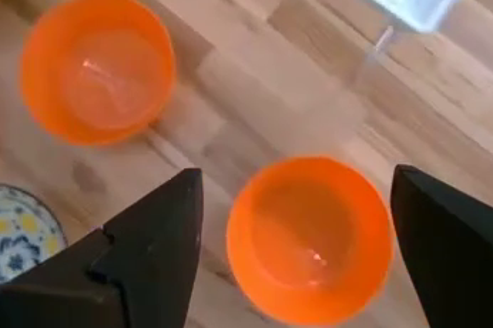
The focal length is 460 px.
Input: Should the gripper go down or up in the frame to narrow its gap to the orange bowl at (309,241)?
Output: down
Input: On which side of the gripper does the orange bowl at (309,241) appear in the picture, right or left?
Output: right
Input: Would advancing the gripper 40 cm along its pointing direction leave the fingertips short of the point level with the orange bowl at (309,241)?
Output: No.
